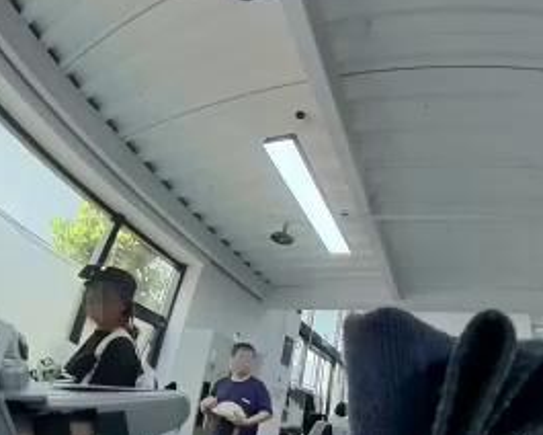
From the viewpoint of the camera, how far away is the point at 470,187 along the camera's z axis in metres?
2.031

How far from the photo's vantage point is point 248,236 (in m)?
3.564

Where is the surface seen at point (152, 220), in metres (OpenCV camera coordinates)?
(-1.125, -0.005, 3.217)

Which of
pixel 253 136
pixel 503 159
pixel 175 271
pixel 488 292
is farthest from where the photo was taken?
pixel 175 271

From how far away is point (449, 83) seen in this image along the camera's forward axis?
1573 mm

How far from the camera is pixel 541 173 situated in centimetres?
164.5

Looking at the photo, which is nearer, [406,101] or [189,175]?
[406,101]

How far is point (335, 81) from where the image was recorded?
176.9cm

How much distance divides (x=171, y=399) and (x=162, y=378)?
330.3 cm

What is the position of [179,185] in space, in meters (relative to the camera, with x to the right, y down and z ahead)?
(-0.841, -0.301, 3.145)

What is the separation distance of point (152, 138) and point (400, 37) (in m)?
1.957

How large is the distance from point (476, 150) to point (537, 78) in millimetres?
614

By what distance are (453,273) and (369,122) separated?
6.642ft

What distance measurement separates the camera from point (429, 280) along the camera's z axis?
10.490 ft

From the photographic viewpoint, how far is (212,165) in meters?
2.794

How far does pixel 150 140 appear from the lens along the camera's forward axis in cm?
274.8

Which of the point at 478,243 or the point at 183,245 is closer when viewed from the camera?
the point at 478,243

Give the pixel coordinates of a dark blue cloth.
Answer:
[433,405]
